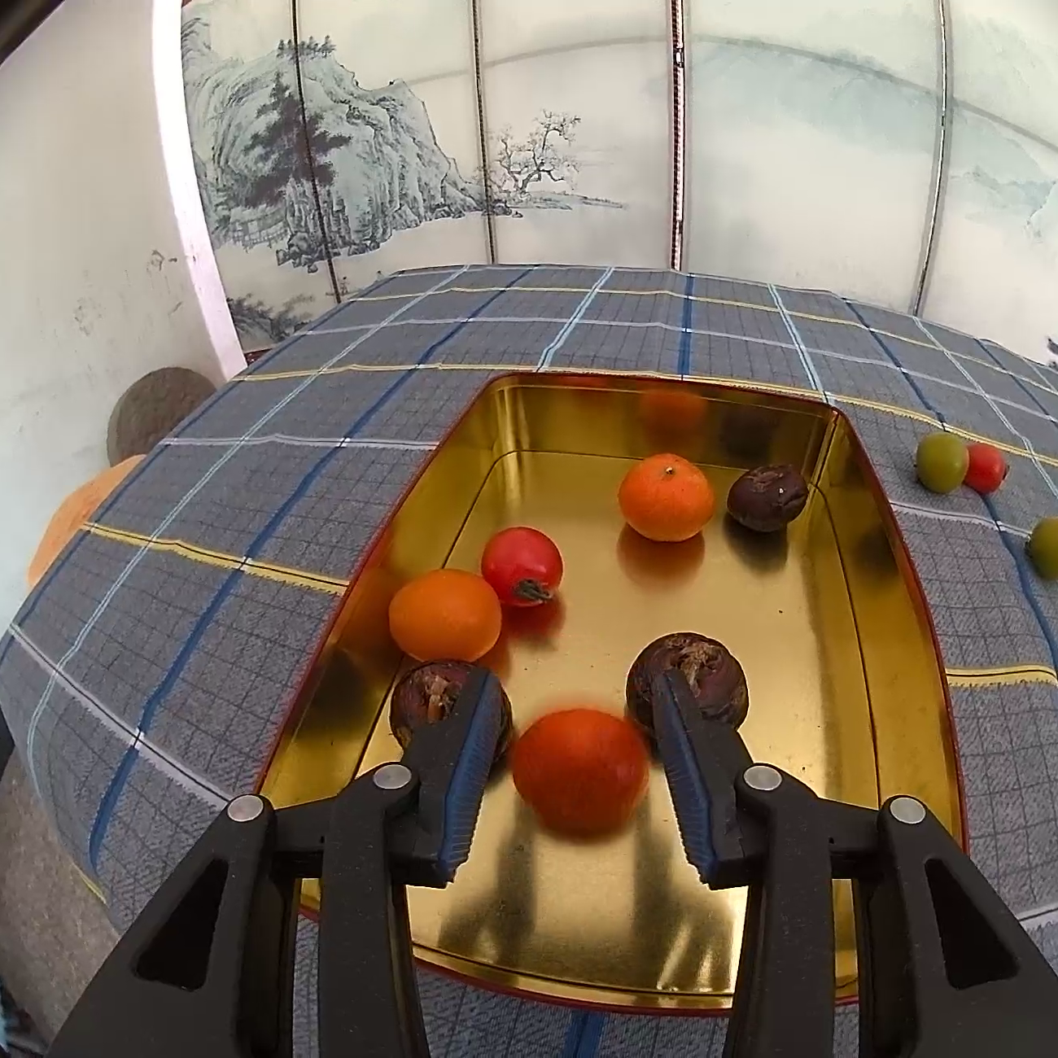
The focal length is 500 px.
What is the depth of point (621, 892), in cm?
12.1
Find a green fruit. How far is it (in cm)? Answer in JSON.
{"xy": [944, 456], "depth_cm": 22.4}
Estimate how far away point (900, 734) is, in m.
0.125
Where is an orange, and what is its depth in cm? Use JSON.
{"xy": [668, 501], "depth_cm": 19.7}
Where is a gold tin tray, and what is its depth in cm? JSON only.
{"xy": [822, 615], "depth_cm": 18.7}
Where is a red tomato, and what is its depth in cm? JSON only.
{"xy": [519, 560], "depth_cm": 17.8}
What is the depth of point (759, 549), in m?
0.214
